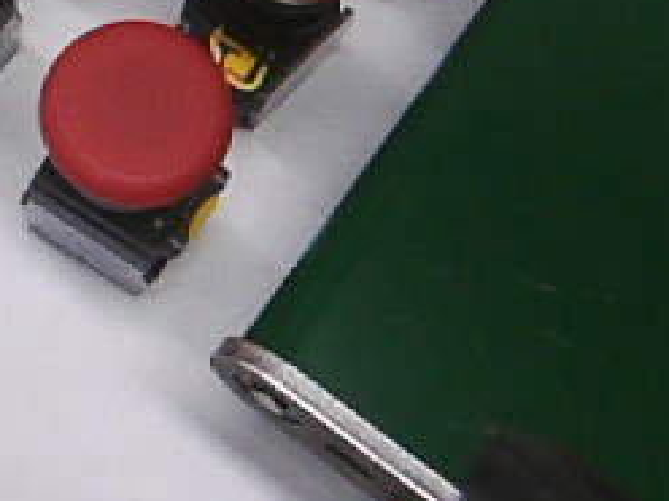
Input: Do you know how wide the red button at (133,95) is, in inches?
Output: 1.5 inches
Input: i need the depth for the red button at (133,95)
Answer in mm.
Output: 254 millimetres
